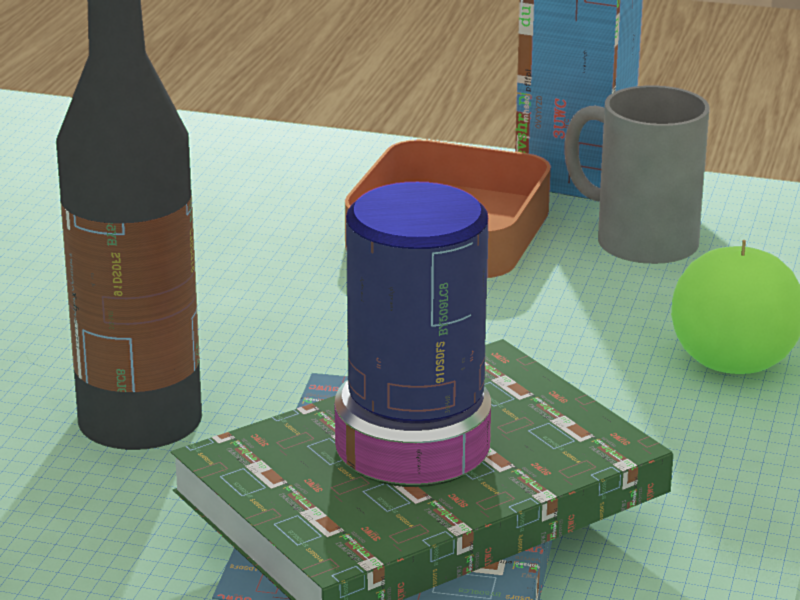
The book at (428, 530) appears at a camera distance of 110.1 centimetres.
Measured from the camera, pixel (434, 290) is 108.7 centimetres away.
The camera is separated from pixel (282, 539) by 109.3 centimetres.
